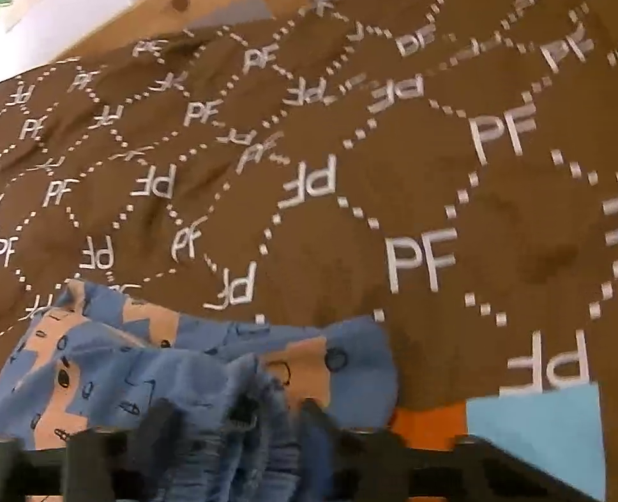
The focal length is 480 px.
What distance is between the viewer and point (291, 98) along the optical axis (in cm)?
37.6

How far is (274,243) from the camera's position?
23.7 cm

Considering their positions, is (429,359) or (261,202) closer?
(429,359)

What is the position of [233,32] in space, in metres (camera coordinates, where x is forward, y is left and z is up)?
(0.429, 0.066, 0.215)

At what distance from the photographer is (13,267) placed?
0.342 meters

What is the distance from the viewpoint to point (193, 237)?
0.293 m

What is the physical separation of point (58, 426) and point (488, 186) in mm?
203

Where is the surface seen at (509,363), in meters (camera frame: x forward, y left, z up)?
(0.157, -0.073, -0.038)

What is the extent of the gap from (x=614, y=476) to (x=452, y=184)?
0.445 feet

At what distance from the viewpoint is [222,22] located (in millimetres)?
461

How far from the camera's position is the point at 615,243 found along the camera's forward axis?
0.497 feet

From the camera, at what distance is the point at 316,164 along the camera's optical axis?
24.6cm

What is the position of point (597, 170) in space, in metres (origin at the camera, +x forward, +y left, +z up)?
(0.163, -0.116, 0.034)

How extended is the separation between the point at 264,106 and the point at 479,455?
343 millimetres

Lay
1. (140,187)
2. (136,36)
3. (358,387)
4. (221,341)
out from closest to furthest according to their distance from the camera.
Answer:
(358,387) < (221,341) < (140,187) < (136,36)

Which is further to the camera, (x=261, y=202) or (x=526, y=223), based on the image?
(x=261, y=202)

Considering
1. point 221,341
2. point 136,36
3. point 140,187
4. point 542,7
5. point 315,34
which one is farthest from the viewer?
point 136,36

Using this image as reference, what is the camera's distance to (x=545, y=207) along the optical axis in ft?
0.571

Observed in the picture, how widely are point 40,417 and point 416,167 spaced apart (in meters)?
0.199

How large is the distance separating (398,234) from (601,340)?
99 millimetres

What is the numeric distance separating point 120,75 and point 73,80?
64 millimetres

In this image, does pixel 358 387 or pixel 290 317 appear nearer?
pixel 358 387

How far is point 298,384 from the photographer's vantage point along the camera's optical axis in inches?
6.84
